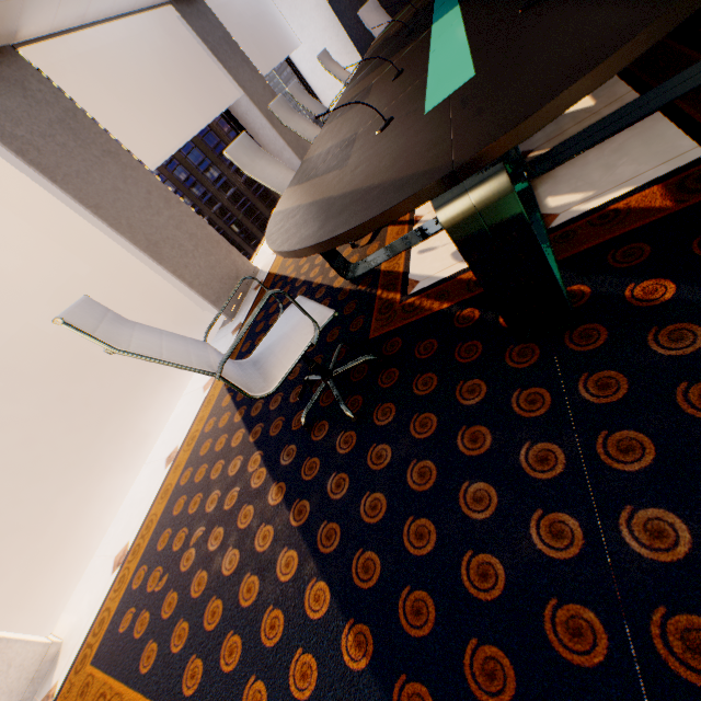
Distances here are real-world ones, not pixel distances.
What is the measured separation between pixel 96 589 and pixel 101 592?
0.10m

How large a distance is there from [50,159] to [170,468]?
3.00 m

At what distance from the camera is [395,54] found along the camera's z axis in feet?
9.65

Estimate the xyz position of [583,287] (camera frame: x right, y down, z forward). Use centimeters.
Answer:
(88, -24, 133)

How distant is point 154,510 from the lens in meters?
2.55

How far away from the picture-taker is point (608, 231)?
1.40 metres

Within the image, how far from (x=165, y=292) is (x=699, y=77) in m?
4.45

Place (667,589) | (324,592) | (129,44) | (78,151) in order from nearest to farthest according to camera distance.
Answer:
1. (667,589)
2. (324,592)
3. (78,151)
4. (129,44)

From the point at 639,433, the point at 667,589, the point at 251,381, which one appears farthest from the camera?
the point at 251,381

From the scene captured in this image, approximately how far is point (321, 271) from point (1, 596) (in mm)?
59576

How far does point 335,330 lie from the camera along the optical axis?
7.82 feet

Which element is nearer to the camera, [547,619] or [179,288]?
[547,619]

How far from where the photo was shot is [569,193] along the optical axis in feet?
5.55

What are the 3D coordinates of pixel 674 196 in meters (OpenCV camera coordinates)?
(1.20, -0.57, 1.30)

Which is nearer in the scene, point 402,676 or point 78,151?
point 402,676

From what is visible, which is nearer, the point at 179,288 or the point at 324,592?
the point at 324,592

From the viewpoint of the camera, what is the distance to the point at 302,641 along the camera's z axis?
4.00ft

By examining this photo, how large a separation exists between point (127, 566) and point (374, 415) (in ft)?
6.77

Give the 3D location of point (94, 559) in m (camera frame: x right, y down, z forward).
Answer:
(-2.01, 1.64, 2.75)

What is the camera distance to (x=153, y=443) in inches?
136

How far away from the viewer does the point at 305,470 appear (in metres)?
1.74

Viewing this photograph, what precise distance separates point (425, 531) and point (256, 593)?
83cm

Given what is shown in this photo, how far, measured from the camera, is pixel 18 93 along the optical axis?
3.16 metres
